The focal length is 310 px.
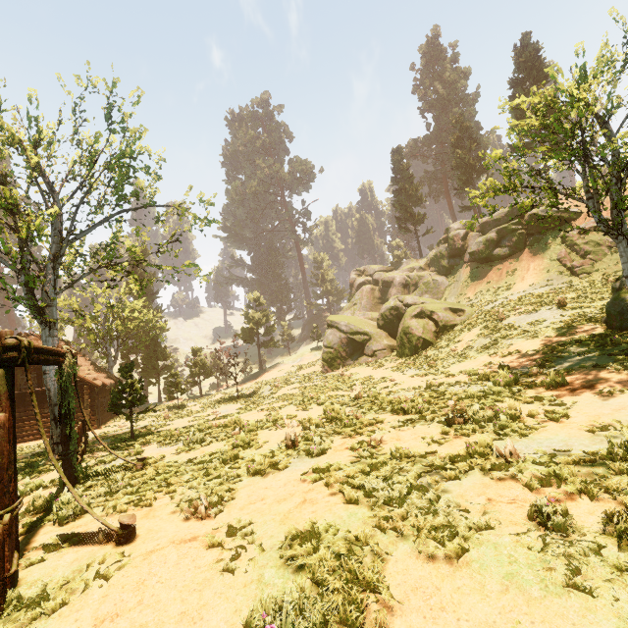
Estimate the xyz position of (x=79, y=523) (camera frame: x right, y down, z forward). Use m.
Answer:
(-4.59, 4.11, 6.16)

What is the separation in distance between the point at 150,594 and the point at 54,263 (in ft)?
49.4

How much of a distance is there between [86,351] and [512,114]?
75730 millimetres

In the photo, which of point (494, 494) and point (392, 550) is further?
point (494, 494)

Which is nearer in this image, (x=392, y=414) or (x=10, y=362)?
(x=10, y=362)

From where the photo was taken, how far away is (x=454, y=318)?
23.4 metres

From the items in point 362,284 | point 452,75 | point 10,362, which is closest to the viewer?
point 10,362

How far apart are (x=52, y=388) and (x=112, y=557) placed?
11.5 metres

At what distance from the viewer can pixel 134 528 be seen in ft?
18.5

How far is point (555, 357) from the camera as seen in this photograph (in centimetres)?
1150

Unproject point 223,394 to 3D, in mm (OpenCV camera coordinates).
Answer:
(-10063, 8975, 34812)

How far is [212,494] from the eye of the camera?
258 inches

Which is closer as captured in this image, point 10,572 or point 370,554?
point 370,554

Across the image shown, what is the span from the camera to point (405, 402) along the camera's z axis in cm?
1096

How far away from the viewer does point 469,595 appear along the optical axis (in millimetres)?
3209

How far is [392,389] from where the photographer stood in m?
14.7

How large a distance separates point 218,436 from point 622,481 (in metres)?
10.5

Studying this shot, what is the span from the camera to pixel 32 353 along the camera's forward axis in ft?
19.0

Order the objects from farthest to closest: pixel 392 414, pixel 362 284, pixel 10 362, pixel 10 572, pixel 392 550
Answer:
pixel 362 284
pixel 392 414
pixel 10 362
pixel 10 572
pixel 392 550

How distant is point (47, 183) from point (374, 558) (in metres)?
19.1

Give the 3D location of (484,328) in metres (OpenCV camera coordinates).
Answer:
(10.31, 0.86, 19.02)

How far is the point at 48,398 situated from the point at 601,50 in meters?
24.1

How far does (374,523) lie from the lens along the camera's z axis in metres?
4.53
